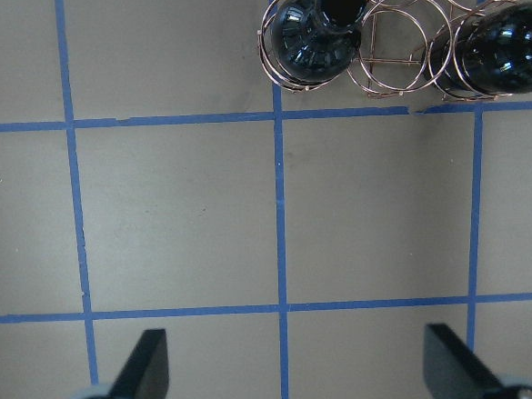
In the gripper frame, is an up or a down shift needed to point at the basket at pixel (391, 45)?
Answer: Move the gripper up.
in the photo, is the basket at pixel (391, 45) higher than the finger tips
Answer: Yes.
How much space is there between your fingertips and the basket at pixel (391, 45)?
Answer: 0.408 meters, roughly.
